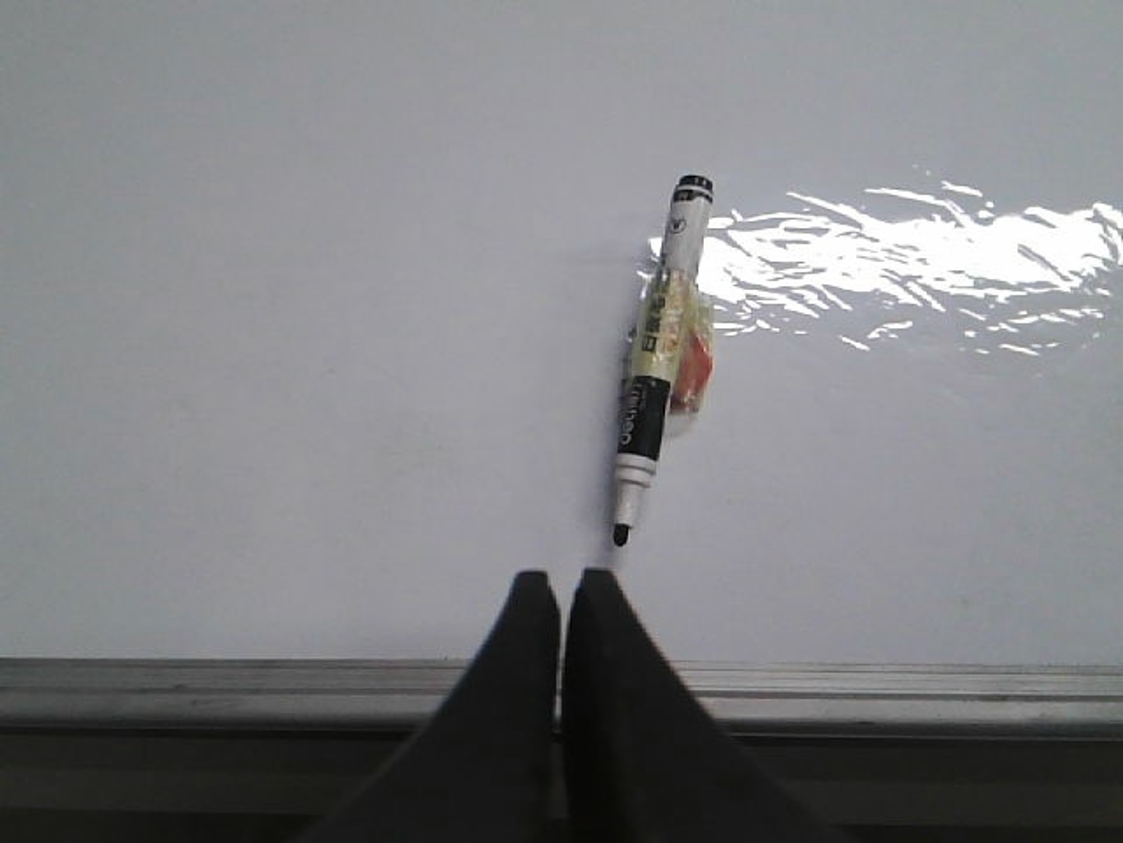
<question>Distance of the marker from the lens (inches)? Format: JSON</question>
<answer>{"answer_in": 11.7}</answer>
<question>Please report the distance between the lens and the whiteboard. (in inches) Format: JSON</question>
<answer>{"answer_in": 13.4}</answer>
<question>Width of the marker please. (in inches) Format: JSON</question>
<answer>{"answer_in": 0.6}</answer>
